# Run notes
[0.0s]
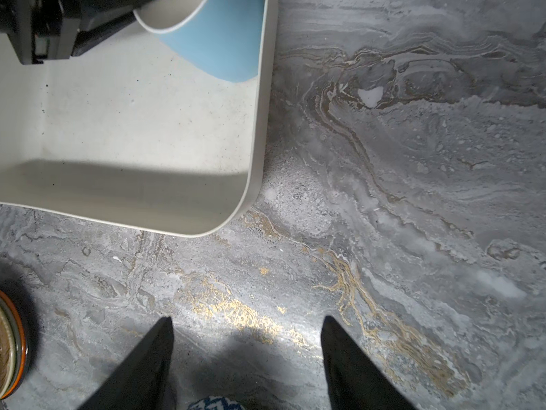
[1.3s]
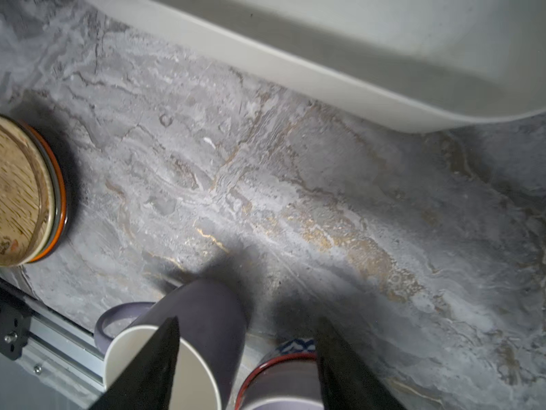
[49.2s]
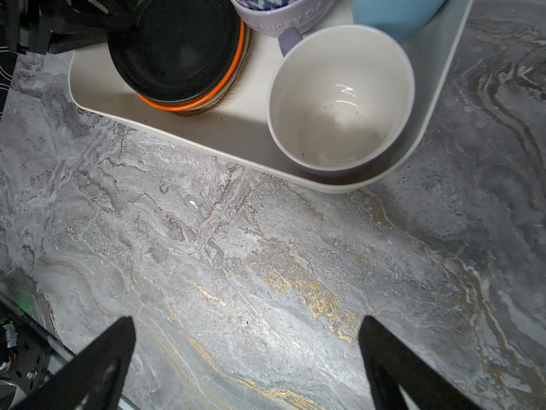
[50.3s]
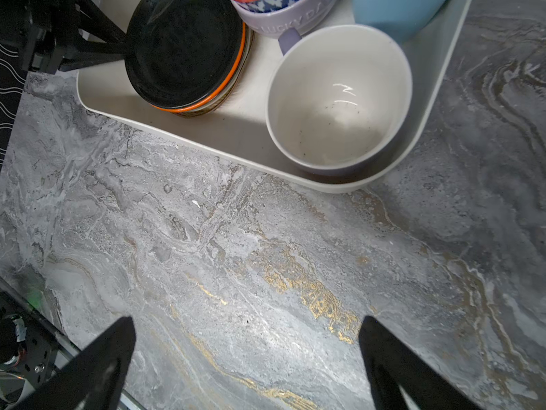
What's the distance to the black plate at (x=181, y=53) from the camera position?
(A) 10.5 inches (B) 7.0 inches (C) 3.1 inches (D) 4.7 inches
A
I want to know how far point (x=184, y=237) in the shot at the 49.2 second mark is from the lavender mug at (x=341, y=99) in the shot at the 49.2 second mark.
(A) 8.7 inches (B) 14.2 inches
A
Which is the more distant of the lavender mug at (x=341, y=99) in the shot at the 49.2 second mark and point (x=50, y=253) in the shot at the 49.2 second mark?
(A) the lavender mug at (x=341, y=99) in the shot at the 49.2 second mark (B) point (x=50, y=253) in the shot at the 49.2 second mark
B
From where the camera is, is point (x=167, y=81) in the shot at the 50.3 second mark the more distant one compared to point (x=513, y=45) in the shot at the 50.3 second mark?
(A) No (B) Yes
B
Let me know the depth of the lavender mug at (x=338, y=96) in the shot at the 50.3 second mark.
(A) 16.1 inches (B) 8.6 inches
B
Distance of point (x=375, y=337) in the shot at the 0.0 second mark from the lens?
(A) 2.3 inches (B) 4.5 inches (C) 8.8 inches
C
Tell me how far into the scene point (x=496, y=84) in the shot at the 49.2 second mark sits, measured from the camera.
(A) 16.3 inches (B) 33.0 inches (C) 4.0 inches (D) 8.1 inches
D
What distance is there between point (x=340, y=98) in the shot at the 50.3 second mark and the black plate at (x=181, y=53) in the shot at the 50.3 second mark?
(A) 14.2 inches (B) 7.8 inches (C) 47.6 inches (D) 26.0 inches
B
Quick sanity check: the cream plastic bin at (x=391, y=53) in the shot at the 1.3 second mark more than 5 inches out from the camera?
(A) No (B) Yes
B
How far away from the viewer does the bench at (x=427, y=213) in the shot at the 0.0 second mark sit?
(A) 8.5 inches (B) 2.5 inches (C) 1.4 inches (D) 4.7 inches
A
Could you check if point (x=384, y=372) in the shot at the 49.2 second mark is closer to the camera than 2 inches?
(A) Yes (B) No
B
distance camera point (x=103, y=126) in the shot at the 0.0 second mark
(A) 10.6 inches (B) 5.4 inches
A
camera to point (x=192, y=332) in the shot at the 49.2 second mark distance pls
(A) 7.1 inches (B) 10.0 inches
B
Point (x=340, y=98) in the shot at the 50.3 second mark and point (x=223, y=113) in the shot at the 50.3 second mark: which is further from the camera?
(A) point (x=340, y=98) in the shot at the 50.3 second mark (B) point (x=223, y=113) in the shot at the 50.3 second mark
B
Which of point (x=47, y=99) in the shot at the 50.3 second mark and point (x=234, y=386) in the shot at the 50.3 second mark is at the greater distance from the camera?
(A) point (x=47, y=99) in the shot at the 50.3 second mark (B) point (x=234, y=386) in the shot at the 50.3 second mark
A
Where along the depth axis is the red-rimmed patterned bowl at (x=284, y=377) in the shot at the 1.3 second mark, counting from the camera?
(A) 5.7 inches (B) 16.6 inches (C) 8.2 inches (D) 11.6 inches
A
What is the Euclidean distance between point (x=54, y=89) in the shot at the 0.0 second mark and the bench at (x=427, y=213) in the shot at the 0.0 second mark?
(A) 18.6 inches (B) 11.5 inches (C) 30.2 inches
A
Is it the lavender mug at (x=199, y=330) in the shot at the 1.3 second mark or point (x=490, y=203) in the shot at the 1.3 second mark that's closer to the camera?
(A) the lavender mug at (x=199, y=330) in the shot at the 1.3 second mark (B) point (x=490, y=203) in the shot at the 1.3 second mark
A
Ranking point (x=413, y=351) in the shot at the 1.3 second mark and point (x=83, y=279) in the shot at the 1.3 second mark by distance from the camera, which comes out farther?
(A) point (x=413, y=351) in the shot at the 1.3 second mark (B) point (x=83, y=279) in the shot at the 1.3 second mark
B
